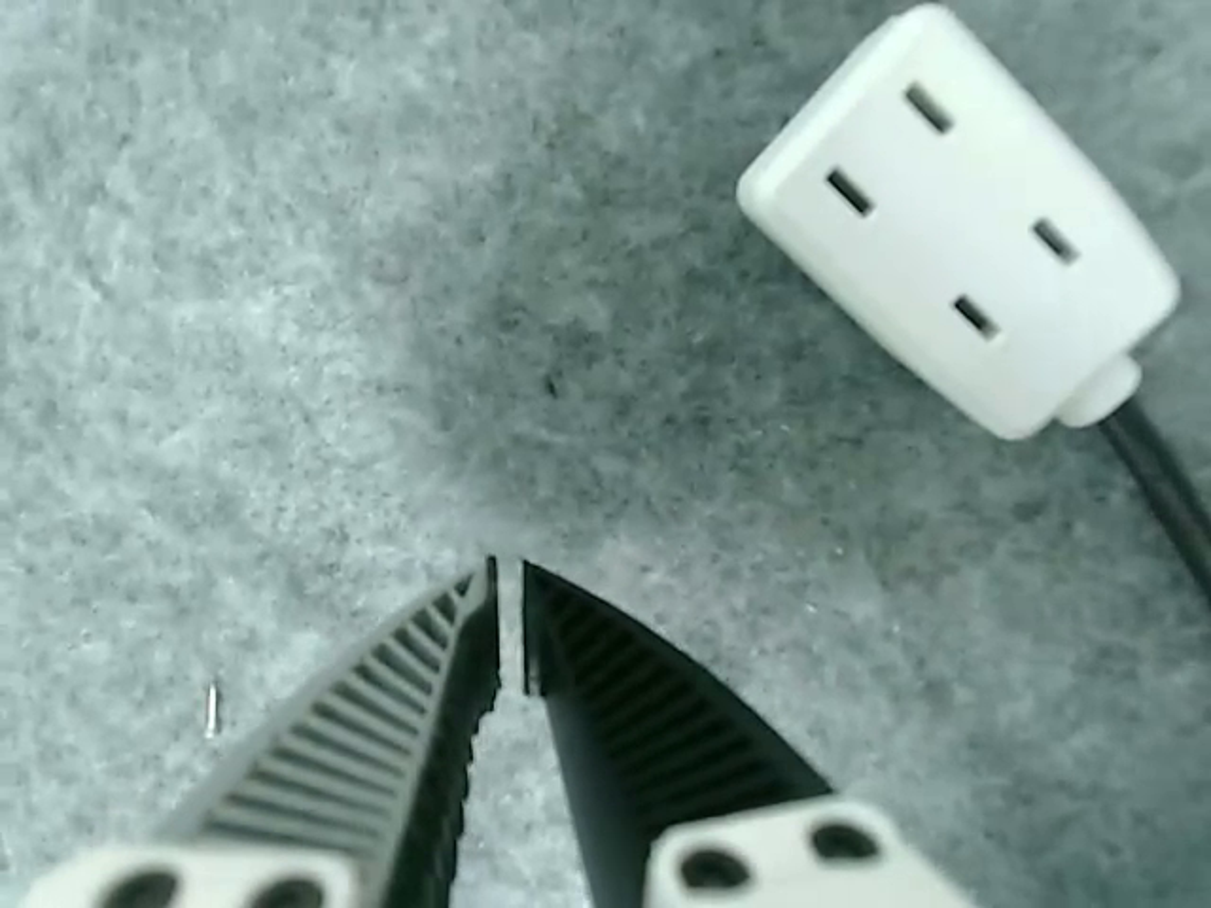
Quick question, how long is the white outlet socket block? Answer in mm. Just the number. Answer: 56
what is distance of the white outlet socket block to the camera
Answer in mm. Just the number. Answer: 100
